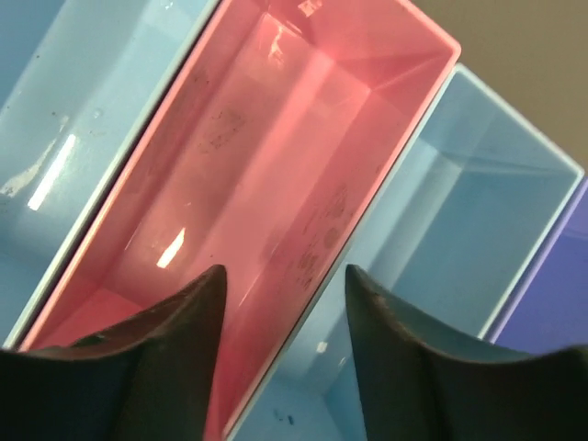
* **sideways alignment to the pink tray at (297, 100):** 0.2 in to the right
* **the purple tray at (544, 319) lateral offset relative to the gripper:** 5.6 in to the right
* **the light blue plastic tray at (88, 64) offset left or right of the jaws:** 3.5 in to the left
* **fingertip approach distance the purple tray at (544, 319):** 0.2 in
